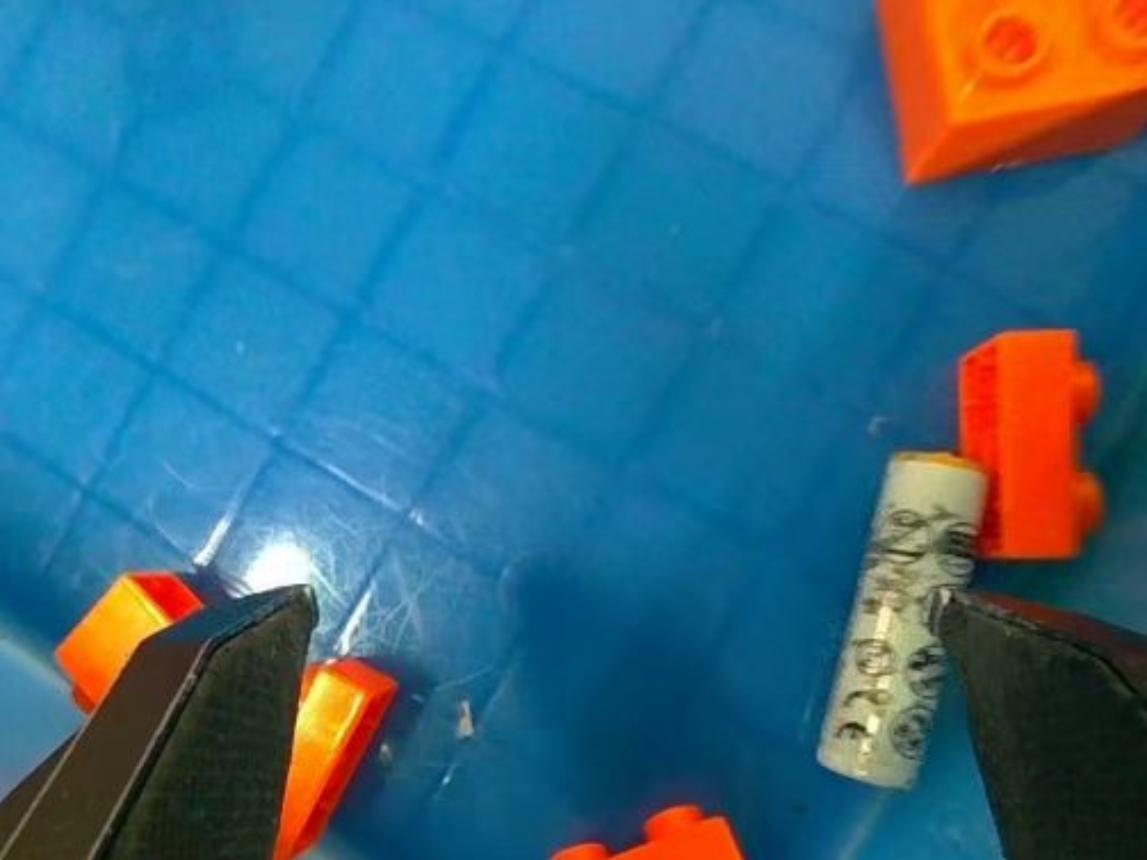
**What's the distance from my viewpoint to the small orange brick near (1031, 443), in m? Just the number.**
0.123

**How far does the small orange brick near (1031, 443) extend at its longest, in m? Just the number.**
0.032

